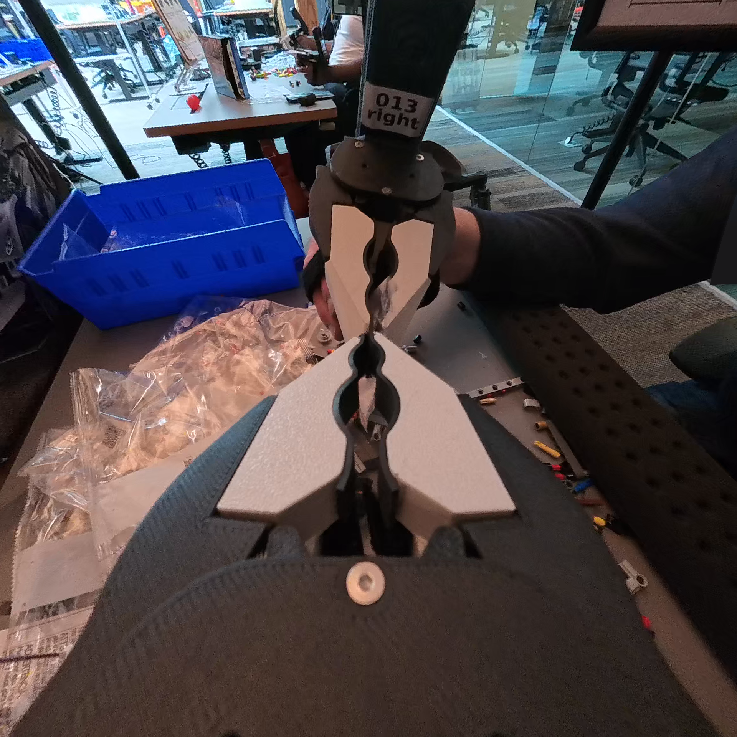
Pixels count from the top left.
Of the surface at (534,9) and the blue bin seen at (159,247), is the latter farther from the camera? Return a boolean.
False
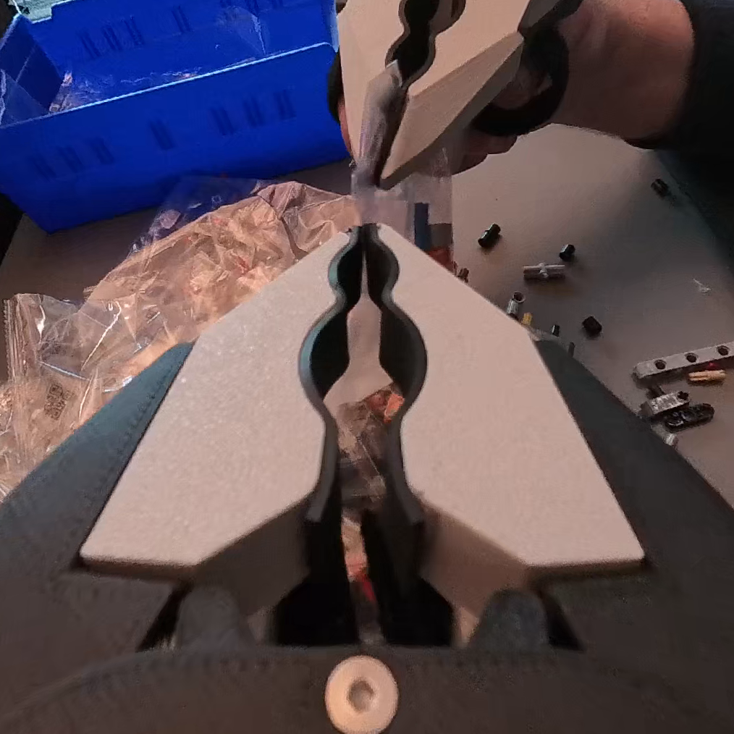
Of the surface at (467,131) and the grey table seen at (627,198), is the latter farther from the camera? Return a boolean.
True
